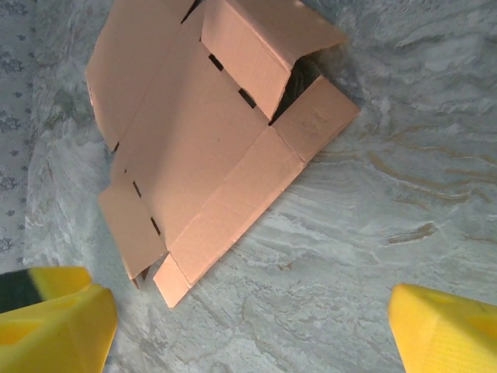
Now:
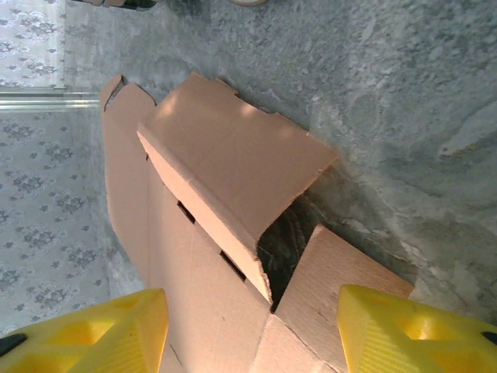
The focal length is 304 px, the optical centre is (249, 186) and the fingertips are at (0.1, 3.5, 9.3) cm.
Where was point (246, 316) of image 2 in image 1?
[243, 133]
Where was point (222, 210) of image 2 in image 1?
[271, 38]
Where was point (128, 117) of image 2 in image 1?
out of view
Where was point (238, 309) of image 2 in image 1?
[237, 129]
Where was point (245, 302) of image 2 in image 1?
[246, 123]
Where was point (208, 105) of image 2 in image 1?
out of view
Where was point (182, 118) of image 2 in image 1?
out of view
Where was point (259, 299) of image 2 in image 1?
[261, 118]
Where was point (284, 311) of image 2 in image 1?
[279, 123]
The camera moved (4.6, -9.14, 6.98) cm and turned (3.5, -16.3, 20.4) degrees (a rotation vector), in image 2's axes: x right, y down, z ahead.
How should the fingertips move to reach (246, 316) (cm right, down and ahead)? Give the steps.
Same point in image 1: (243, 133)
Lens distortion: small
With the camera's turn undone = (243, 133) rotated by (-3.5, 16.3, -20.4) degrees = (314, 141)
Parallax in y = 141 - 316 = -175 px
Pixels from centre = 141 - 186 = -45 px
Depth = (focal length * move down - pixels from centre * move ahead) / parallax = (304 * (-9.14) - (-45) * 6.98) / (-175) = (-2778.56 - (-314.1)) / (-175) = -2464.46 / (-175) = 14.1 cm
Right of the camera = (x - centre x) * depth / focal length = (246 - 249) * 14.1 / 304 = -0.1 cm
Down from the camera = (y - centre y) * depth / focal length = (316 - 186) * 14.1 / 304 = 6.0 cm
From the fingertips = (right, down, depth) - fingertips = (-0.1, 6.0, 14.1) - (0.1, 3.5, 9.3) = (-0.2, 2.5, 4.8) cm
Is that point where the fingertips would close? no
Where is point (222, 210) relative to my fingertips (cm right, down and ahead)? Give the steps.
Same point in image 1: (271, 38)
Lens distortion: small
With the camera's turn undone = (271, 38) rotated by (-3.5, 16.3, -20.4) degrees = (306, 41)
Parallax in y = 41 - 210 = -169 px
Pixels from centre = 41 - 186 = -145 px
Depth = (focal length * move down - pixels from centre * move ahead) / parallax = (304 * (-9.14) - (-145) * 6.98) / (-169) = (-2778.56 - (-1012.1)) / (-169) = -1766.46 / (-169) = 10.5 cm
Right of the camera = (x - centre x) * depth / focal length = (222 - 249) * 10.5 / 304 = -0.9 cm
Down from the camera = (y - centre y) * depth / focal length = (210 - 186) * 10.5 / 304 = 0.8 cm
From the fingertips = (right, down, depth) - fingertips = (-0.9, 0.8, 10.5) - (0.1, 3.5, 9.3) = (-1.0, -2.7, 1.2) cm
Is that point where the fingertips would close? no
